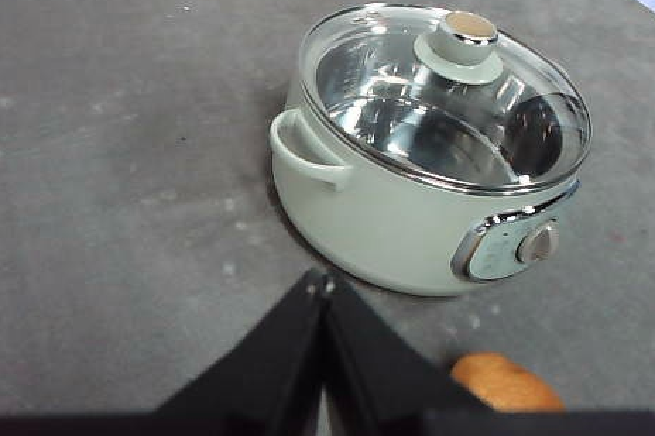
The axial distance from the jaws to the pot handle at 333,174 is 294 mm.
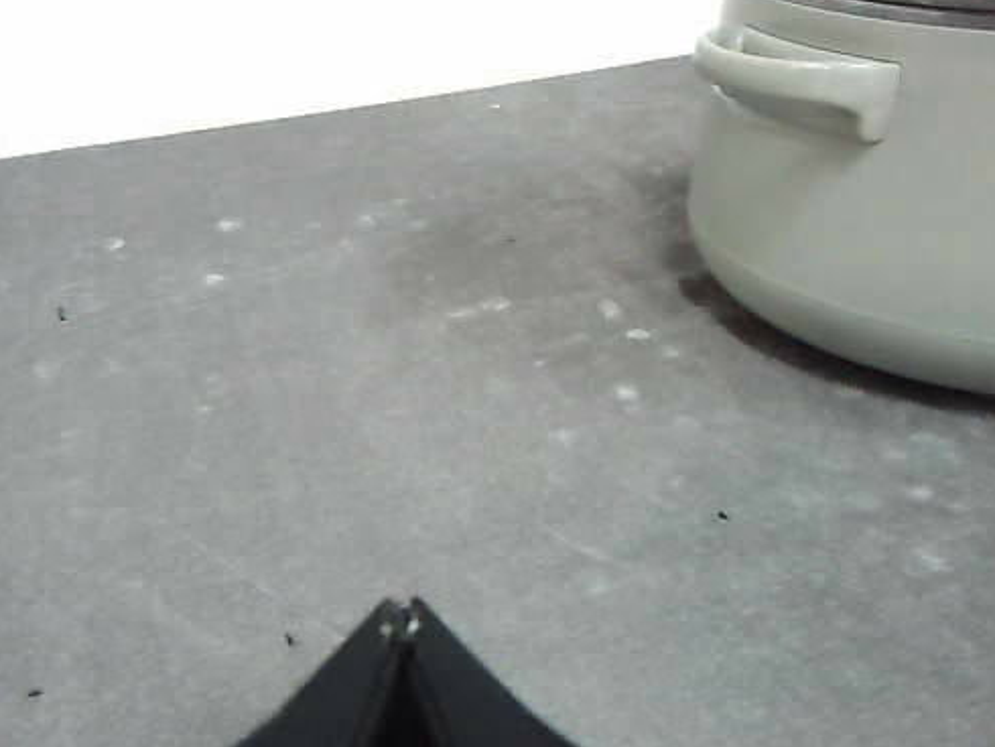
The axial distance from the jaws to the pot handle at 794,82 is 198 mm.
